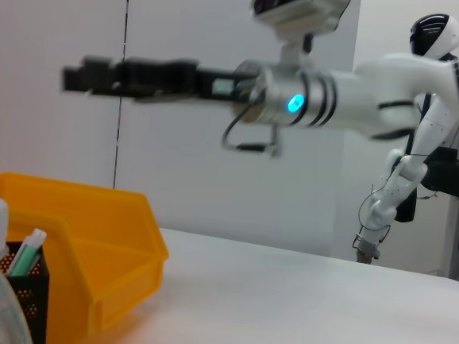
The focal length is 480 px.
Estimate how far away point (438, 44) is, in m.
1.882
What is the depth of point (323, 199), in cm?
81.3
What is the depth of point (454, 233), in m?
1.960
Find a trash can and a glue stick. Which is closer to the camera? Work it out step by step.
Trash can: at (97, 233), depth ~ 52.5 cm
Glue stick: at (27, 251), depth ~ 33.7 cm
Depths: 33.7 < 52.5
Answer: glue stick
